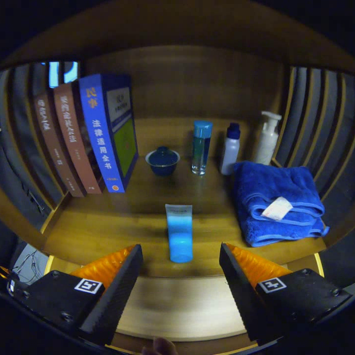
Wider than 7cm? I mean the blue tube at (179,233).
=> no
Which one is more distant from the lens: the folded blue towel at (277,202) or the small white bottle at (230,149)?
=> The small white bottle is the more distant one.
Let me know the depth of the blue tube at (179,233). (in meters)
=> Roughly 0.221m from the viewpoint.
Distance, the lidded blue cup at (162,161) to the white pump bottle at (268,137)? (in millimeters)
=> Straight line: 242mm.
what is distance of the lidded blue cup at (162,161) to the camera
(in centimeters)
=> Close to 33.5cm.
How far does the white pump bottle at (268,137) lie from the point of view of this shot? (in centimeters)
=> The depth is 31.2cm.
